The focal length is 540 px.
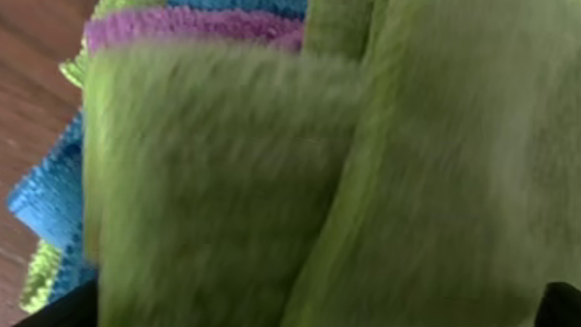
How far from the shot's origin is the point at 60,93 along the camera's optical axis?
0.19m

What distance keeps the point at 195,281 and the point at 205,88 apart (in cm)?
2.4

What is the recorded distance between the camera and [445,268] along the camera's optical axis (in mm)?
76

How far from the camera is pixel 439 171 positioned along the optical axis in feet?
0.24

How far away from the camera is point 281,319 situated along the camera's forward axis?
0.07m

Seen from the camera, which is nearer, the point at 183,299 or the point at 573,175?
the point at 183,299

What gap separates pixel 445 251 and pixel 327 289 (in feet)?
0.06

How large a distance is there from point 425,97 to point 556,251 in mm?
45

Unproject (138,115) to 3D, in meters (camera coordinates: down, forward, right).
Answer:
(-0.006, 0.067, -0.018)

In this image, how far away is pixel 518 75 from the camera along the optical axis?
0.262ft

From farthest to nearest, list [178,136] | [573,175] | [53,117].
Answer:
[53,117]
[573,175]
[178,136]

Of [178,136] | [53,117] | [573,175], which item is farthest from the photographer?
[53,117]

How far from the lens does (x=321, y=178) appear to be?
72 millimetres

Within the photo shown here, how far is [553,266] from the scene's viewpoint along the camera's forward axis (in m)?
0.09

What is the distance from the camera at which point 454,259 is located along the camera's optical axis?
76 mm

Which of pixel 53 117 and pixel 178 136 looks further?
pixel 53 117

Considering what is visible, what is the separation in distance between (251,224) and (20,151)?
0.14m

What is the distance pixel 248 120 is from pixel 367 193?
0.058 feet

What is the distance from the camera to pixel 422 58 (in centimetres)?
7.0

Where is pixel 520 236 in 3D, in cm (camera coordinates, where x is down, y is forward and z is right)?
(1.2, 8.6, 3.7)

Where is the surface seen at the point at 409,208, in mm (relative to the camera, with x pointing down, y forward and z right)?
(6, 71, 16)

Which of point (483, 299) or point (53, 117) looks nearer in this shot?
point (483, 299)
